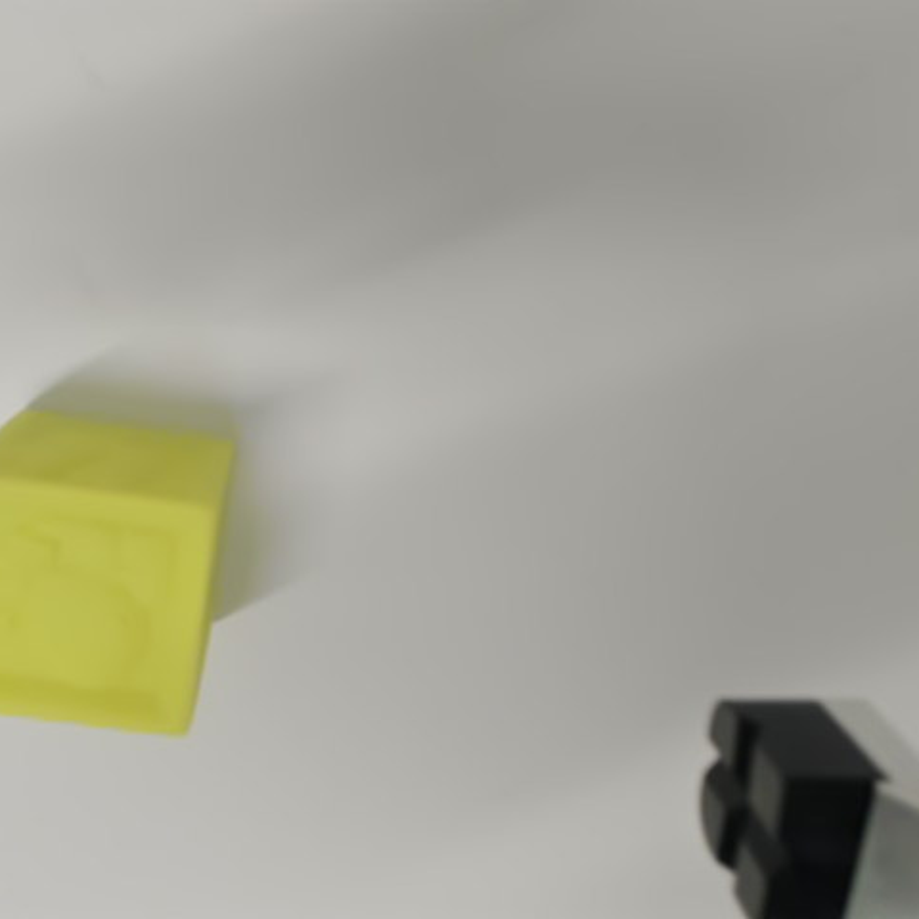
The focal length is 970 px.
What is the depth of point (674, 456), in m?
0.250
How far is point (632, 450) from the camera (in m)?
0.250
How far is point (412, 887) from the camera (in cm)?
28.7
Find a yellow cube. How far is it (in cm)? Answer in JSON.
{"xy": [83, 525], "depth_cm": 20.2}
